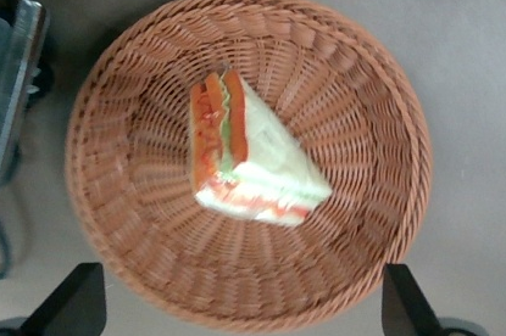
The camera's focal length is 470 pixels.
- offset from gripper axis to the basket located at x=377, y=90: right: 9cm and up: 4cm
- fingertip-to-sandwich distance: 14cm
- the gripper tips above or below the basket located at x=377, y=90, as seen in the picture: below
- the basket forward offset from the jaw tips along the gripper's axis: 22cm
